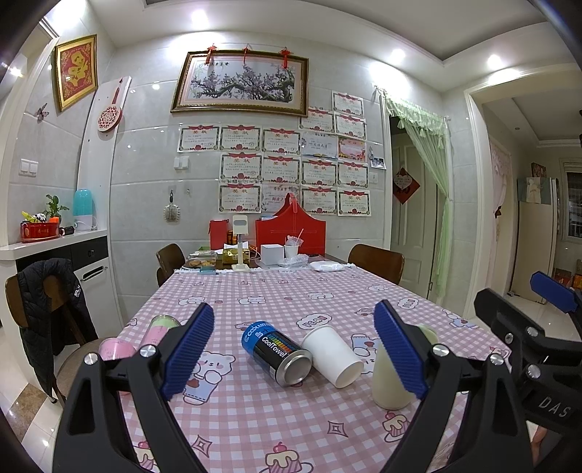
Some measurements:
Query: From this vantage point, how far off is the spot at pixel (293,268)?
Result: Estimated at 0.990 meters.
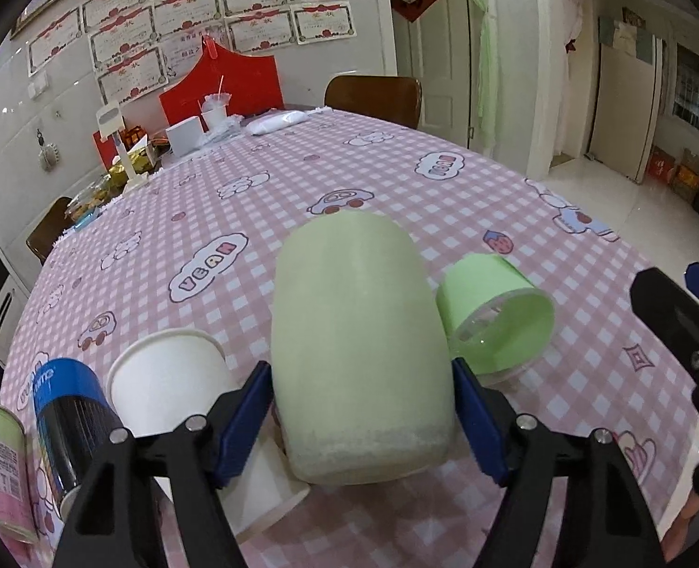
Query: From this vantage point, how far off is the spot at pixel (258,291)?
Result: Estimated at 0.217 meters.
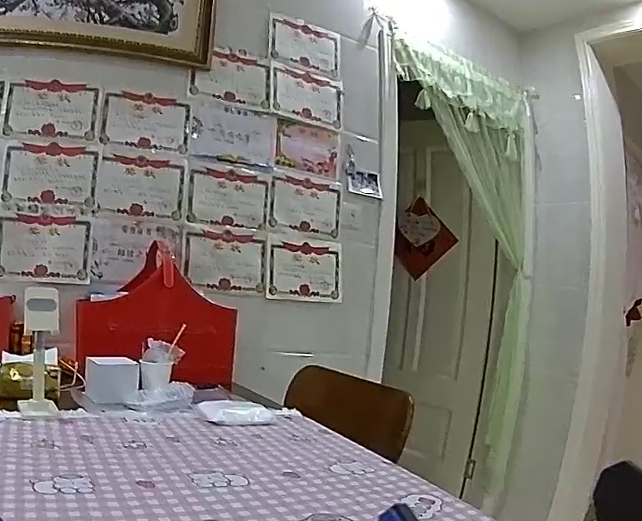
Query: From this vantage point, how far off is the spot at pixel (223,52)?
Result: Estimated at 1.577 meters.
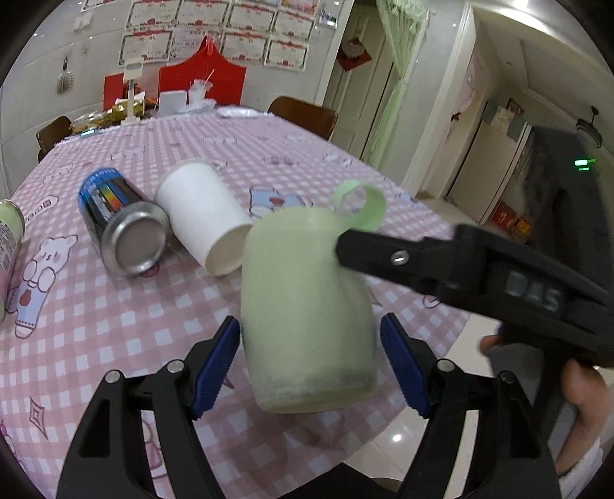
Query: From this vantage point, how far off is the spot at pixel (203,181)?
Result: Estimated at 0.173 meters.
